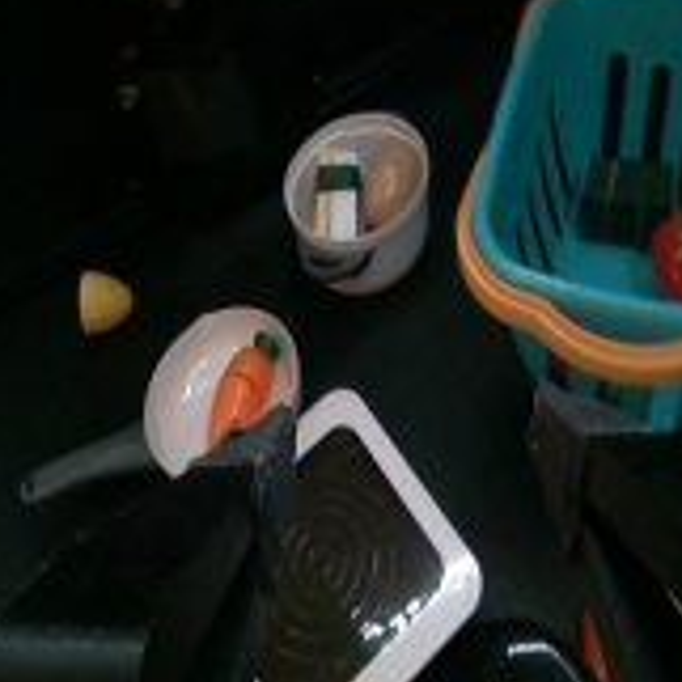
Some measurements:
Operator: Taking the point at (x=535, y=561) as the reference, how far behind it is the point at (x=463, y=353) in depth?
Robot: 0.097 metres.
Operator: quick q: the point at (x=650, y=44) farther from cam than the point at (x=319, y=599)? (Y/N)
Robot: Y.
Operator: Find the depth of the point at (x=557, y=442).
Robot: 0.132 metres.
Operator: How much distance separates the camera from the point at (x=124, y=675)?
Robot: 0.072 metres.
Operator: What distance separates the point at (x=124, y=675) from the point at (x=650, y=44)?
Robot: 0.528 metres.
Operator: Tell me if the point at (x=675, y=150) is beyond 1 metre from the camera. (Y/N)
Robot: N.
